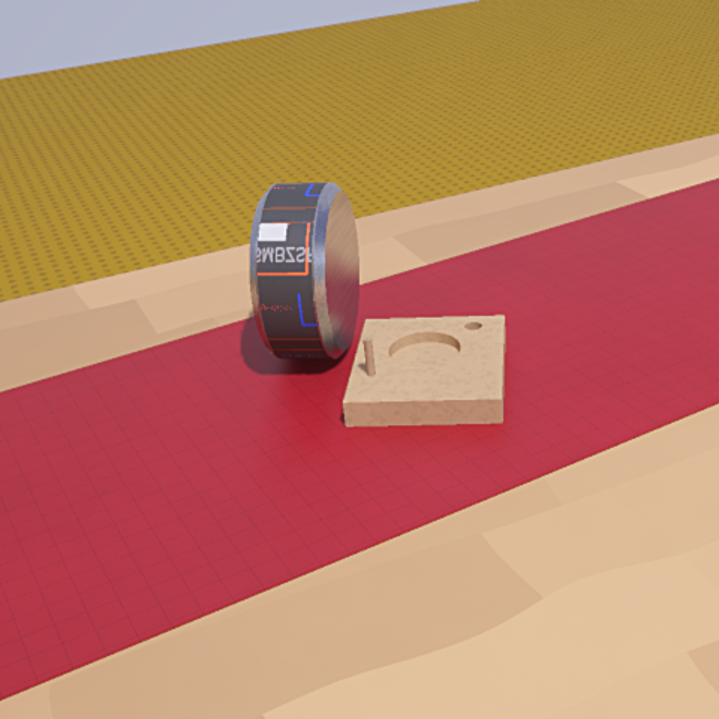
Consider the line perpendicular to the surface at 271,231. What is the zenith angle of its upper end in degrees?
40°.
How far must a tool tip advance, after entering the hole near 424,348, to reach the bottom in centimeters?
0.6 cm.
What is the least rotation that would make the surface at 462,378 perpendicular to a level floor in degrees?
90°.
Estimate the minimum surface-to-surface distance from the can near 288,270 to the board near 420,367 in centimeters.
0.7 cm.
